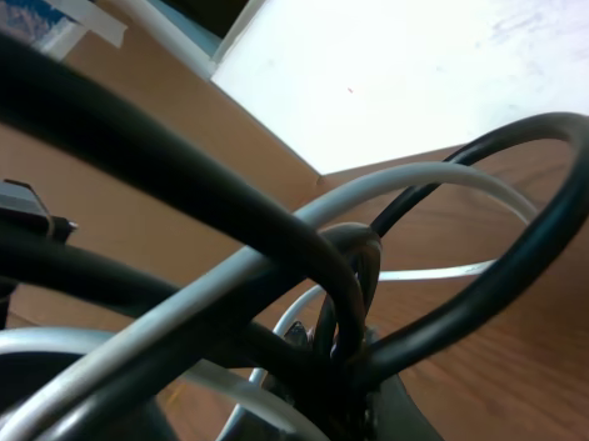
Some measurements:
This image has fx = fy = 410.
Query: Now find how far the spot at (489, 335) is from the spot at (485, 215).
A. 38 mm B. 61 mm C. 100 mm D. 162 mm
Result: D
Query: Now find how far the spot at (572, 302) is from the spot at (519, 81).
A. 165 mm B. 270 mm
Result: B
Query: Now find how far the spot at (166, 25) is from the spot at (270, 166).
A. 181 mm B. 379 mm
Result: B
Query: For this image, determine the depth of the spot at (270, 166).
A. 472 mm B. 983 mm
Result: B
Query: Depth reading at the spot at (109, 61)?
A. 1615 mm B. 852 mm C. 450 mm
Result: B
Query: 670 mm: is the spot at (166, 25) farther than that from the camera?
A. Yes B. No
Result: A
